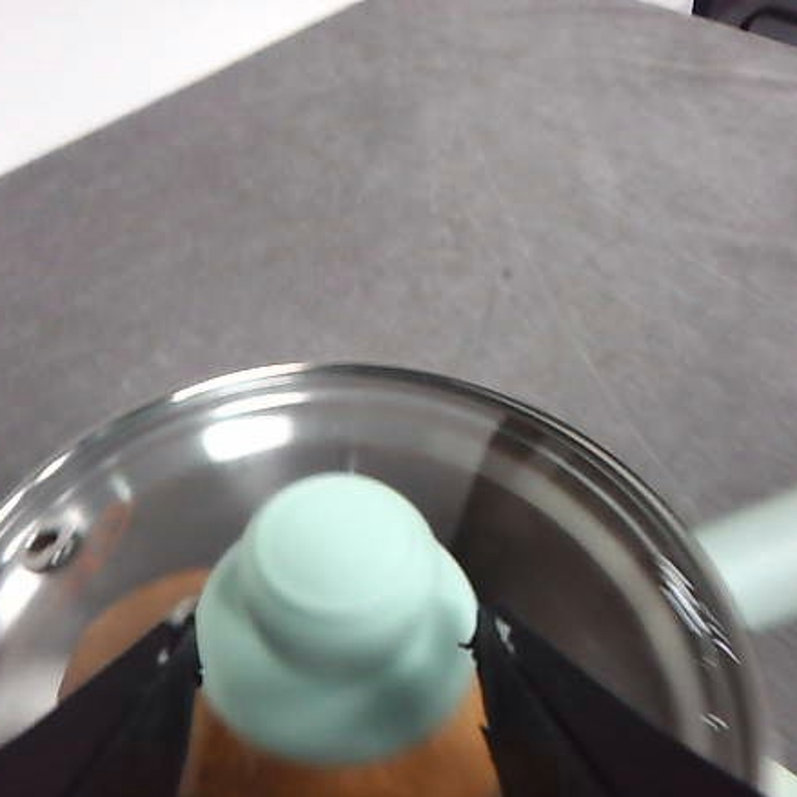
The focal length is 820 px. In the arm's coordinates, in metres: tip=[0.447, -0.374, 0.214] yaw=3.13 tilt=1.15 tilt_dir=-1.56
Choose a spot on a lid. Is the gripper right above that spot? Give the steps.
Lid: at (556, 536)
Going straight down, the gripper lands at: (338, 603)
Error right in the image: about 0.050 m
Error up in the image: about 0.049 m
Image right, in the arm's axes = (cos(yaw), sin(yaw)) = (cos(3.13), sin(3.13)) = (-1.000, 0.012)
Image up, in the arm's axes = (-sin(yaw), cos(yaw)) = (-0.012, -1.000)
Move = error right * image right + error up * image up = 0.050 * (-1.000, 0.012) + 0.049 * (-0.012, -1.000) = (-0.051, -0.048) m
Target = tip + move = (0.447, -0.374) + (-0.051, -0.048) = (0.396, -0.422) m
Length of the move = sqrt((-0.051)^2 + (-0.048)^2) = 0.070 m
Lined up (within 0.02 m)? 0.070 >= 0.02, so no
